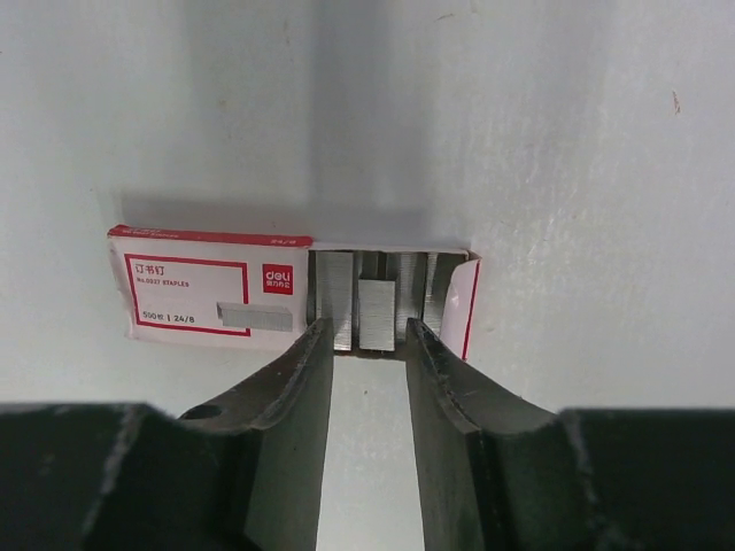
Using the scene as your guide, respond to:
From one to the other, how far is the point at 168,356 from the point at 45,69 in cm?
10.4

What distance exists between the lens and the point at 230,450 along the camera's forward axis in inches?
1.74

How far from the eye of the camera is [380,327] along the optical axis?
0.152 m

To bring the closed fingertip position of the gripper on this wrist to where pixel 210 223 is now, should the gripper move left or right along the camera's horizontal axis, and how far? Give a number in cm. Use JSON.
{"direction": "left", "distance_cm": 5.4}

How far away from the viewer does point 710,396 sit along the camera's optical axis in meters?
0.156

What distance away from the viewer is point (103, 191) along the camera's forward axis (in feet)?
0.498

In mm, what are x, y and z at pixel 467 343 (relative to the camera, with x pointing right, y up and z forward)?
(33, -23, 157)

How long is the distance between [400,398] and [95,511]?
0.478ft

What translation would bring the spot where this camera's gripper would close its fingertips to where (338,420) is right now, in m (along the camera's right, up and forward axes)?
(-0.012, -0.039, 0.026)

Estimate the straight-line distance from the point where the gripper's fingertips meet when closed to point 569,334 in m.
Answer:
0.068

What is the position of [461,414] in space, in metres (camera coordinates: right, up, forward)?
(0.014, -0.022, 0.073)

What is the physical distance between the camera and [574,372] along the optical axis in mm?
158

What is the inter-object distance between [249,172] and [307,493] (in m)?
0.098

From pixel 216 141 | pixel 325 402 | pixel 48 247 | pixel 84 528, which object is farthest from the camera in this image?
pixel 48 247

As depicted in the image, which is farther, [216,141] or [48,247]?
[48,247]

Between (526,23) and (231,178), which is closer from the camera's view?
(526,23)

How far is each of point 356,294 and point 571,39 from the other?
96mm

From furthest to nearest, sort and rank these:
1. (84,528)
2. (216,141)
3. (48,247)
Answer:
(48,247), (216,141), (84,528)

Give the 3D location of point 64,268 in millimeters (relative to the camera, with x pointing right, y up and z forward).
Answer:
(-114, 4, 164)

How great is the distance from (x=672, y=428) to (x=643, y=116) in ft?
0.403

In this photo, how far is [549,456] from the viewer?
1.47 inches

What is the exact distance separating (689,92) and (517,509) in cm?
13.1

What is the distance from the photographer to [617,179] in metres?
0.133

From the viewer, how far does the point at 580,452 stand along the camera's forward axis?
33mm

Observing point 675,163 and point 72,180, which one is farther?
point 72,180

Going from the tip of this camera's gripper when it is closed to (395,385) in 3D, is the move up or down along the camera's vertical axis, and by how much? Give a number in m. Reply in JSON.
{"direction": "down", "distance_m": 0.023}

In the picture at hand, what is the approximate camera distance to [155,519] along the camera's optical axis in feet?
0.117
